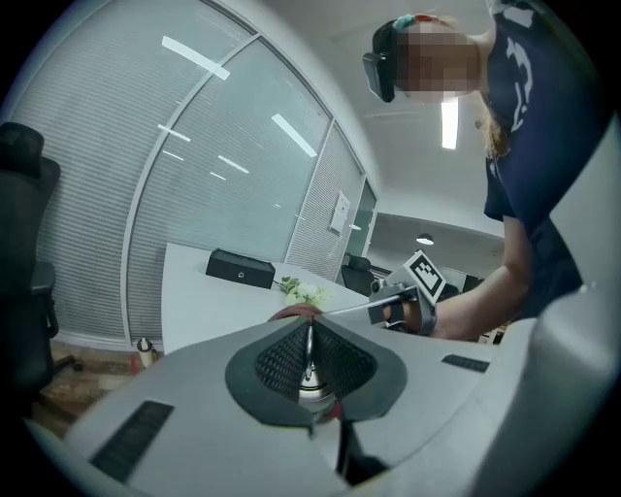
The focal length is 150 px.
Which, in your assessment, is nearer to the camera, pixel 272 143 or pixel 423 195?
pixel 272 143

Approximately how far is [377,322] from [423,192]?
3510mm

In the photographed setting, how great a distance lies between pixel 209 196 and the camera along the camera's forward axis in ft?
2.38

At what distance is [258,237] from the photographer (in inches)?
40.88

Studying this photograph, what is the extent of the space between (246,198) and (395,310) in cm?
99.0

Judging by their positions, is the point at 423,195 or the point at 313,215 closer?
the point at 313,215

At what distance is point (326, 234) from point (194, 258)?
1364 mm

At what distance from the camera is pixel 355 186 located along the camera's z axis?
6.665 feet

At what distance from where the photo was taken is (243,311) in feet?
1.08

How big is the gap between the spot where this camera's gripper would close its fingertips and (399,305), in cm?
11.3

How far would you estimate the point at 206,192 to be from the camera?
27.80 inches

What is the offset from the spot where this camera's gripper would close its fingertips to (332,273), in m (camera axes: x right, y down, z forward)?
(0.319, 0.337, 1.909)

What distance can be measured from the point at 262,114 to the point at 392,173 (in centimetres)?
319.8

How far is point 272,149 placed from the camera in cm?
94.2

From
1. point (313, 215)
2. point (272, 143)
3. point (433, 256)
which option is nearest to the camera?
point (272, 143)

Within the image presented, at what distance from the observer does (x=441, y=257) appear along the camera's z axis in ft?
9.06

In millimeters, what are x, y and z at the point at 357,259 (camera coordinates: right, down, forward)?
(479, 140, 1402)

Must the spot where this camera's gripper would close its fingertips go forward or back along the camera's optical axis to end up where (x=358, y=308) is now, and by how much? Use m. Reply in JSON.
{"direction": "forward", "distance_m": 0.038}

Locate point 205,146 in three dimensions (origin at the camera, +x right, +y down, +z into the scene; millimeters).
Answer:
(-576, -554, 623)

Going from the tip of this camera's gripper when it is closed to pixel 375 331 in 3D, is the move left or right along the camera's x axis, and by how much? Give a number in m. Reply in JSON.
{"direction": "right", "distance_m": 0.030}

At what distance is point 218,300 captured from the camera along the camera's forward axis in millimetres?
330

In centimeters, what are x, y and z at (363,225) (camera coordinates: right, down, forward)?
(103.8, -37.8, 269.0)

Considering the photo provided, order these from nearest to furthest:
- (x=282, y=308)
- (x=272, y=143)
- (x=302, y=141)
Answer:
(x=282, y=308) → (x=272, y=143) → (x=302, y=141)

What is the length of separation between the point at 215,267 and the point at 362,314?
0.49 m

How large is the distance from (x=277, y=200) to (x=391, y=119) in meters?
2.46

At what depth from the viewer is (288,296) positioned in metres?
0.46

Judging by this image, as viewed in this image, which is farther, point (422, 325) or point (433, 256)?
point (433, 256)
